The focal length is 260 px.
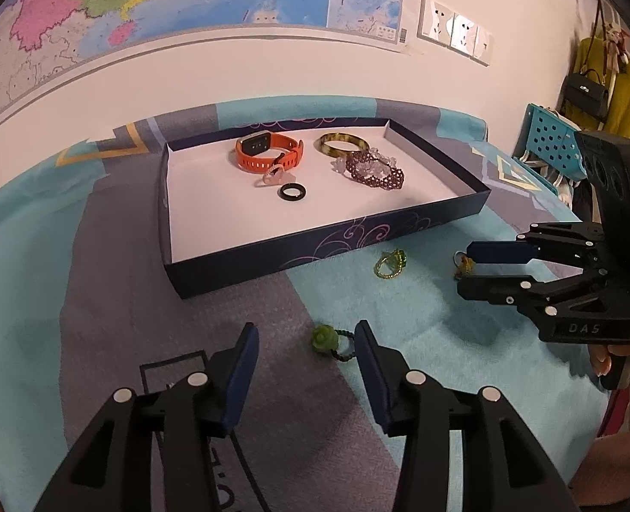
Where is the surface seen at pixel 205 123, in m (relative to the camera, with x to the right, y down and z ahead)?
(-0.141, -0.173, 0.289)

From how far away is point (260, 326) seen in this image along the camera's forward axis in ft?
0.463

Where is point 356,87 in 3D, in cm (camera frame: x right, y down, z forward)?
(7.0, -27.3, 36.1)

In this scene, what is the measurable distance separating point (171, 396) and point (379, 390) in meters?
0.066

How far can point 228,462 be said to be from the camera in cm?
8.8

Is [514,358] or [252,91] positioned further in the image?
[252,91]

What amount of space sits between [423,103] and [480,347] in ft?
1.559

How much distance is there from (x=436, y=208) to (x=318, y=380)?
6.23 inches

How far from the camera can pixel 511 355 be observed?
0.136 meters

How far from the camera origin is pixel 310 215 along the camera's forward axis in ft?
0.684

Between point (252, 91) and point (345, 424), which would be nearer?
point (345, 424)

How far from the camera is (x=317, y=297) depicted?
0.522 feet

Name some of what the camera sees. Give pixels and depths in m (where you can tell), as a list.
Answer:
- green rose ring [325, 338]
- dark blue box [304, 258]: 0.168 m
- map [89, 31]
- orange watch [267, 153]
- purple bracelet [375, 168]
- bangle [343, 143]

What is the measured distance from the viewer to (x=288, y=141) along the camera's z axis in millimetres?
270

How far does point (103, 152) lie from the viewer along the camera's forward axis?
24.0 cm

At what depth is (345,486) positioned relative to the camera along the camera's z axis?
86mm

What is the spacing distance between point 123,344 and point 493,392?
0.178 m

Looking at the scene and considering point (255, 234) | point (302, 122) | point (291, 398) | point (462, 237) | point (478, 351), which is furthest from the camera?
point (302, 122)
